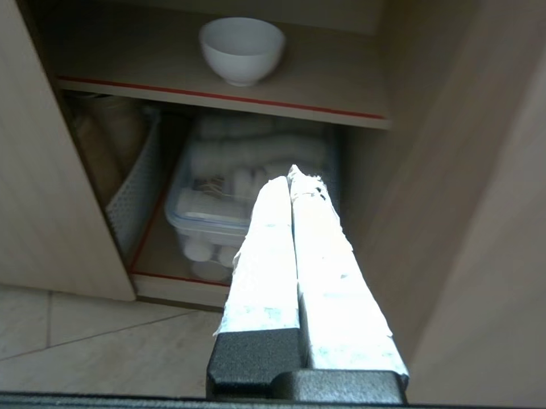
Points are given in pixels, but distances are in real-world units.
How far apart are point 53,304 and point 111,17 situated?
0.611m

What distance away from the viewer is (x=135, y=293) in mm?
750

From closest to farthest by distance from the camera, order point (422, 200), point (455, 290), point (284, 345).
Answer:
point (284, 345) → point (455, 290) → point (422, 200)

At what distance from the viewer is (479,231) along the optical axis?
0.291 meters

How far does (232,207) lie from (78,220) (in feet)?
0.824

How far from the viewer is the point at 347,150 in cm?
72.2

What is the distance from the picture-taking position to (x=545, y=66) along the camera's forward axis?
9.05 inches

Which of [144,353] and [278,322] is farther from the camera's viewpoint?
[144,353]

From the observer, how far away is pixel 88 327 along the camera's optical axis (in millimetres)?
776

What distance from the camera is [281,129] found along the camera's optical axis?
803 mm

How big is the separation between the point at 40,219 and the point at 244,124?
1.423 feet

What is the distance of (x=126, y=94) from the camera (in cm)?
51.0

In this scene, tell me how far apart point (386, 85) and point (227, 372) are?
0.555 metres

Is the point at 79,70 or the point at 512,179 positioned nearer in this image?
the point at 512,179

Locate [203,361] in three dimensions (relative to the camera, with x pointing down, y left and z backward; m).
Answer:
(0.328, 0.146, -0.760)

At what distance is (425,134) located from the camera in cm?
38.2

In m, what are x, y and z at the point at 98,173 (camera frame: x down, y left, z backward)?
(-0.053, 0.300, -0.618)

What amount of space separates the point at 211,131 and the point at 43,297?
0.534m

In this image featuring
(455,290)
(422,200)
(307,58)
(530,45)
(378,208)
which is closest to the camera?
(530,45)

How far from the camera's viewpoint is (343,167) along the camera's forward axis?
729mm

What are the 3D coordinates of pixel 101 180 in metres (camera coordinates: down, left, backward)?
(-0.042, 0.300, -0.631)

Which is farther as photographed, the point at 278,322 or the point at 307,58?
the point at 307,58

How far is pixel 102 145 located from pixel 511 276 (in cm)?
62.5
